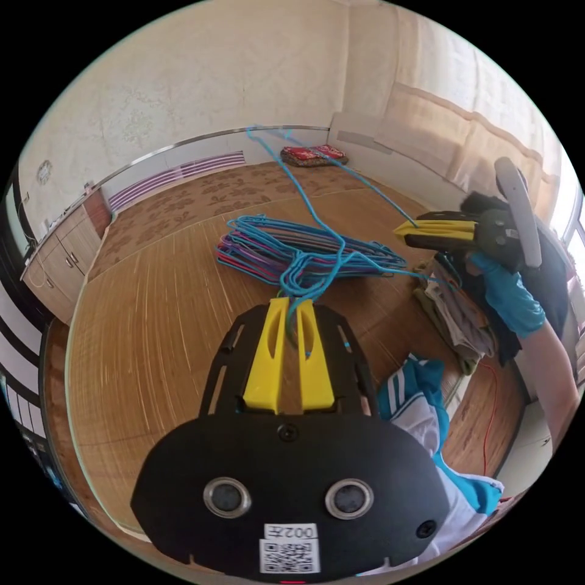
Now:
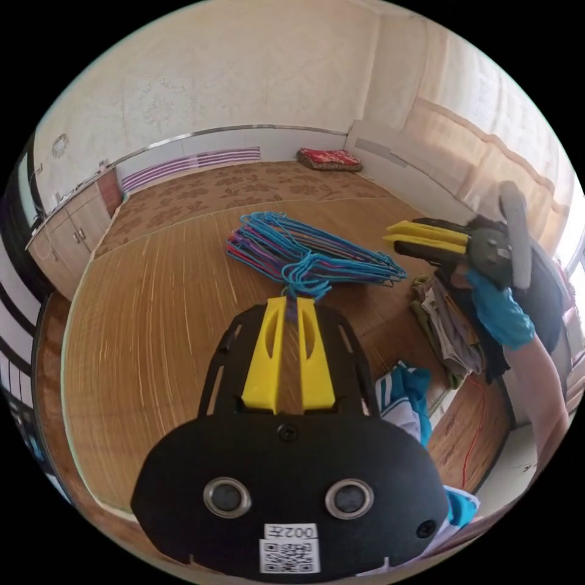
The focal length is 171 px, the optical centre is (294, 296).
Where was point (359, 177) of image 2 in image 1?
[346, 169]
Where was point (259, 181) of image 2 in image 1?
[245, 184]
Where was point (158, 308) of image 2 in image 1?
[153, 325]
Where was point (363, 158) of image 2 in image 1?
[348, 150]
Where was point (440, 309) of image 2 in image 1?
[445, 294]
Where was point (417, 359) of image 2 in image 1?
[426, 348]
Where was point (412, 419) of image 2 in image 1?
[429, 415]
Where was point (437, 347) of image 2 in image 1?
[445, 333]
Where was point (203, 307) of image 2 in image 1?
[198, 320]
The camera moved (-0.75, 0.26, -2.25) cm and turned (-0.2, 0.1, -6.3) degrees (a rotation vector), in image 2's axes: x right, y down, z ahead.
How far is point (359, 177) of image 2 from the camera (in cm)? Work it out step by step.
Match in image 1: (346, 169)
Lens distortion: too large to triangulate
Depth by eye ≈ 127.2 cm
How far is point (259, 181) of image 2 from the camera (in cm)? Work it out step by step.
Match in image 1: (245, 184)
Lens distortion: too large to triangulate
Depth by eye ≈ 95.7 cm
